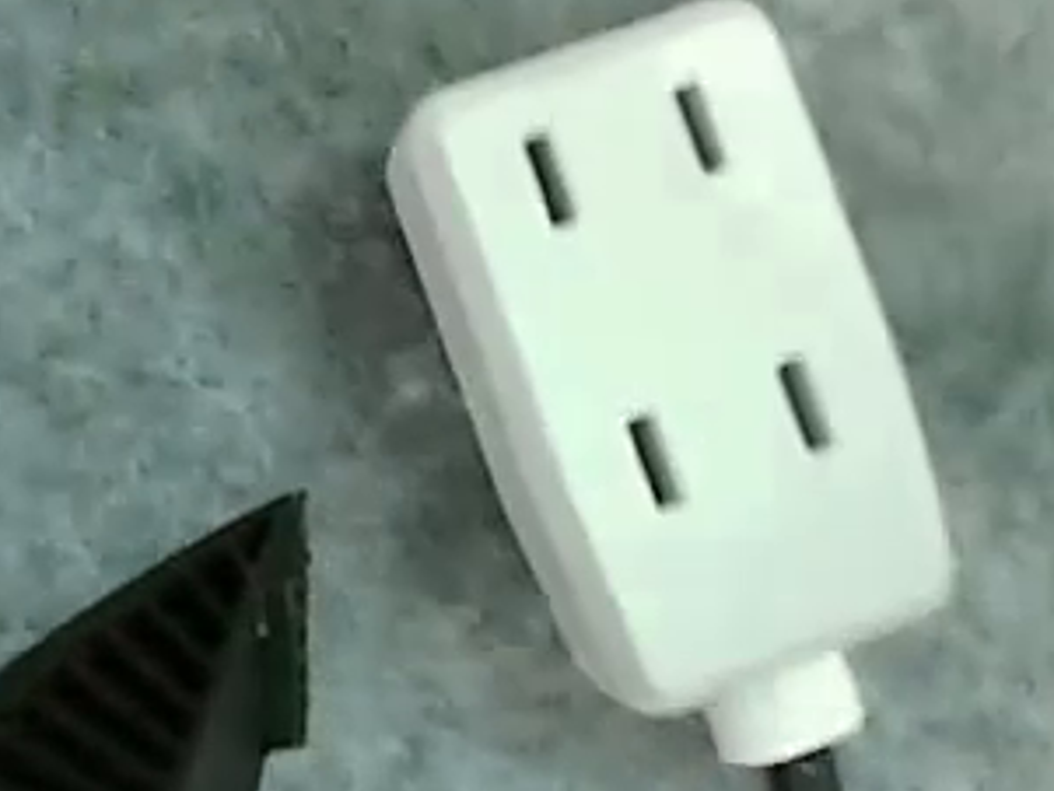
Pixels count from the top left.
Q: Would you mind estimating how wide the outlet socket @ (x=660, y=334) is? Report lengths in m.
A: 0.029 m
Q: What is the maximum extent of the outlet socket @ (x=660, y=334)?
Options: 0.029 m | 0.052 m | 0.094 m
A: 0.052 m
Q: How far is the outlet socket @ (x=660, y=334) from me, looking through this camera?
Options: 0.029 m | 0.055 m | 0.105 m | 0.199 m
A: 0.105 m
